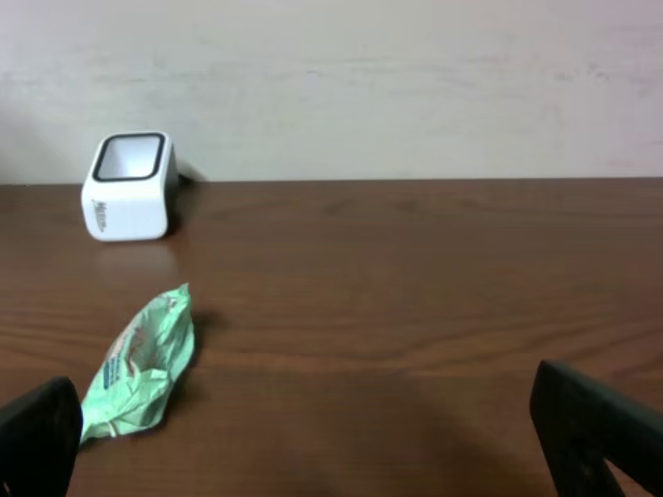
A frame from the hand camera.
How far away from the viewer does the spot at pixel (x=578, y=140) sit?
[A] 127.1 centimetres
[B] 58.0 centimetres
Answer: B
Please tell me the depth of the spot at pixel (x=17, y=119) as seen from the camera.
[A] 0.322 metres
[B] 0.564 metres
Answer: B
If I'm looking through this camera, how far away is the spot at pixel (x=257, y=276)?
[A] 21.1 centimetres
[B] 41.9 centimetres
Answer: B
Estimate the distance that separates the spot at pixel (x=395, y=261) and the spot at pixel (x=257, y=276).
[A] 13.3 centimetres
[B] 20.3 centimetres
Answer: A
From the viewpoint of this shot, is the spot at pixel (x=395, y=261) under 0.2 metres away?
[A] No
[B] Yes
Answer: A
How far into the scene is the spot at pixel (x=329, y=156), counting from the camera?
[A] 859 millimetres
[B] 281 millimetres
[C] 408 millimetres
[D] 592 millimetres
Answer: D
